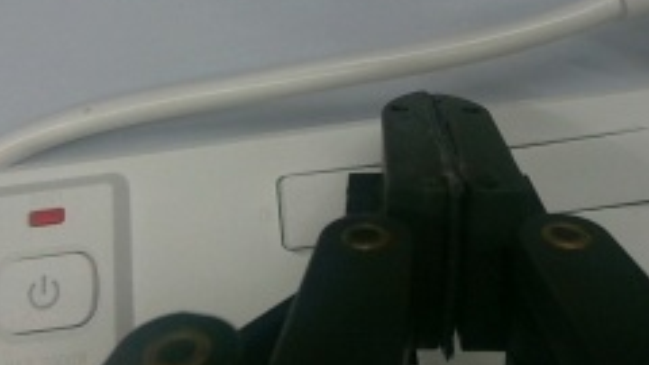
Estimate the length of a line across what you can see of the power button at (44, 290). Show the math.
Actual size ≈ 1.3 cm
Endpoints: (41, 258), (49, 328)
Size in the image = sqrt((49 - 41)^2 + (328 - 258)^2) = 70 px
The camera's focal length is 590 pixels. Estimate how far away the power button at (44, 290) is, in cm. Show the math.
Depth = focal length * actual size / size in the image = 590 * 1.3 / 70 = 11.0 cm
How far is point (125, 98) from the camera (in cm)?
13.4
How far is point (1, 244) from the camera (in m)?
0.11
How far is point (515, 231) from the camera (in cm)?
7.4
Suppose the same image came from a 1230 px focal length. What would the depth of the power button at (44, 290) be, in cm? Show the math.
Depth = focal length * actual size / size in the image = 1230 * 1.3 / 70 = 22.8 cm
